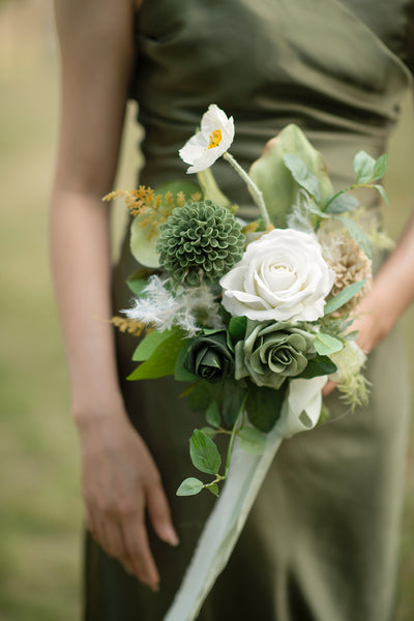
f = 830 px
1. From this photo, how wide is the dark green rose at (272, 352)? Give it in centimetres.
About 7.1 cm.
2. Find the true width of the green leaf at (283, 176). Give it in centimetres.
About 8.1 cm.
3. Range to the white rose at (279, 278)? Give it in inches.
About 27.9 in.
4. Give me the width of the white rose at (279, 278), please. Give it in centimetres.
About 9.4 cm.
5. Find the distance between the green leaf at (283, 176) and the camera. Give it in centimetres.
About 80.5 cm.
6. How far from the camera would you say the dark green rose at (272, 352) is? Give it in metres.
About 0.710 m.
